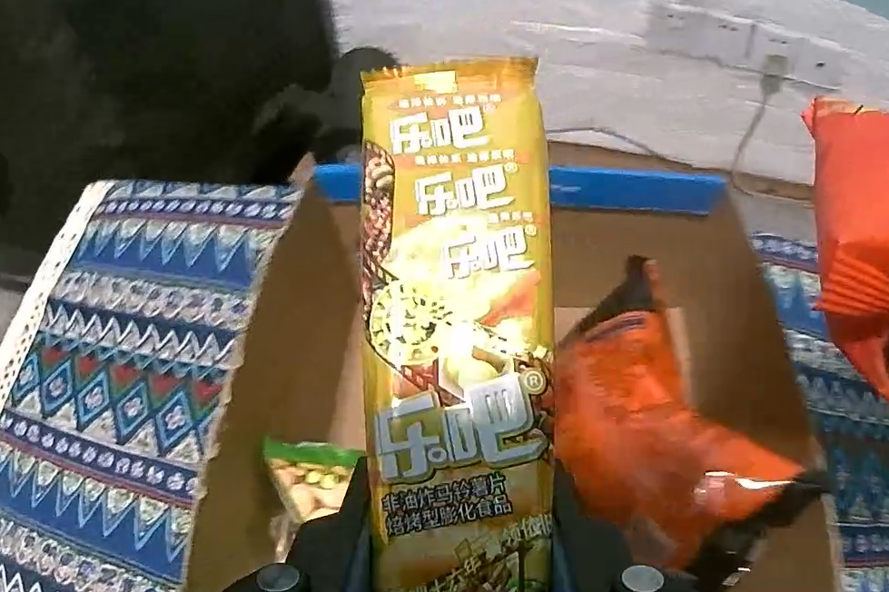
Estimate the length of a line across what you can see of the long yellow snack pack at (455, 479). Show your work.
Actual span ≈ 3.2 cm
Endpoints: (371, 481), (552, 477)
Span in pixels = √((552 - 371)² + (481 - 477)²) = 181 px
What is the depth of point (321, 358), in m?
0.302
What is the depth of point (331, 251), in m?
0.317
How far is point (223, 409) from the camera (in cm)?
19.8
